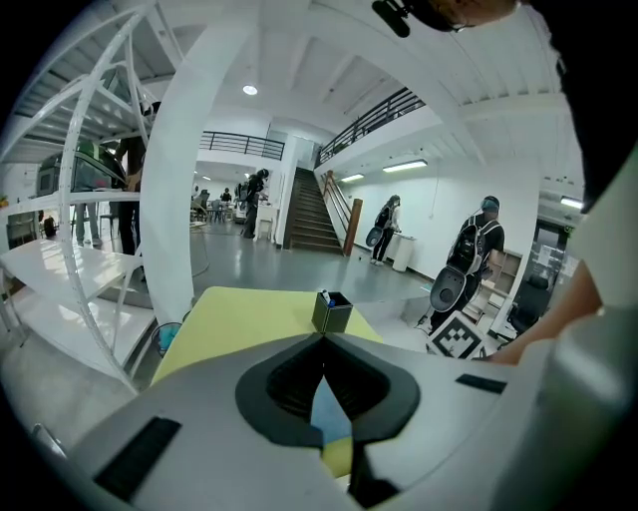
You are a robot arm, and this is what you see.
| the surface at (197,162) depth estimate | 4.0 m |
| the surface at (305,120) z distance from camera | 4.4 m |
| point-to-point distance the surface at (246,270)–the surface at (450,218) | 3.4 m |
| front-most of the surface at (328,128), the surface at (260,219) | The surface at (260,219) |
